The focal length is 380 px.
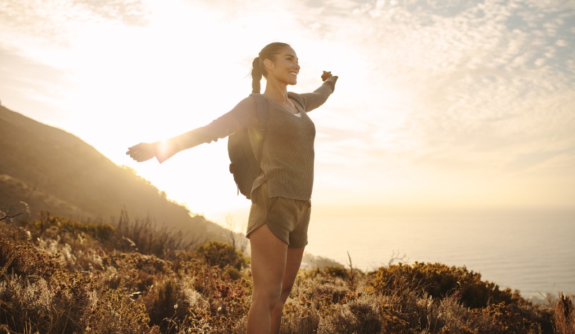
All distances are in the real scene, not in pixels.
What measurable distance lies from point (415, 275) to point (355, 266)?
1.36 metres

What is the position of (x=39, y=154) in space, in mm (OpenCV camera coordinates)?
(-25917, -1291, 39875)

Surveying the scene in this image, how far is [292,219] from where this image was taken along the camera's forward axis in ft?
7.51

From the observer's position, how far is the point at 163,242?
887 cm

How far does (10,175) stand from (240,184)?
128 ft

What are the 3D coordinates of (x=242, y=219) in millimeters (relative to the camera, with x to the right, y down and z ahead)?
(-977, 1128, 8242)

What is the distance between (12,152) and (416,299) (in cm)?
4451

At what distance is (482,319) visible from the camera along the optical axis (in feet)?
13.7

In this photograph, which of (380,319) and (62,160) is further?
(62,160)

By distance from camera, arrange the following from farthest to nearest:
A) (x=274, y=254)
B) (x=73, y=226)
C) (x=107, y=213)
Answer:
(x=107, y=213) → (x=73, y=226) → (x=274, y=254)

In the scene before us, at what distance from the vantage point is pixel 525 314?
564cm

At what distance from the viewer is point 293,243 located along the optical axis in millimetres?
2453

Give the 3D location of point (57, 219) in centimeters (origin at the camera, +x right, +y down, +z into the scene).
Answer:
(-604, 137, 1002)

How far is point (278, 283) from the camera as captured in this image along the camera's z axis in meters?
2.19

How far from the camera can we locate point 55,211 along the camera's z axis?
1193 inches

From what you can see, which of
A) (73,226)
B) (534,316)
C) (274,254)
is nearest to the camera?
(274,254)

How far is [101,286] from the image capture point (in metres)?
4.57

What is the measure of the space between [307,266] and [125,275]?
392 centimetres

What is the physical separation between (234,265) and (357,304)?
5.22m

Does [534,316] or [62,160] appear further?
[62,160]

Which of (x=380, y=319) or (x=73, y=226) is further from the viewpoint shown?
(x=73, y=226)

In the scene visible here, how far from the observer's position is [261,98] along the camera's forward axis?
2367 millimetres

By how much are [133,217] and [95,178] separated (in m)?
8.59
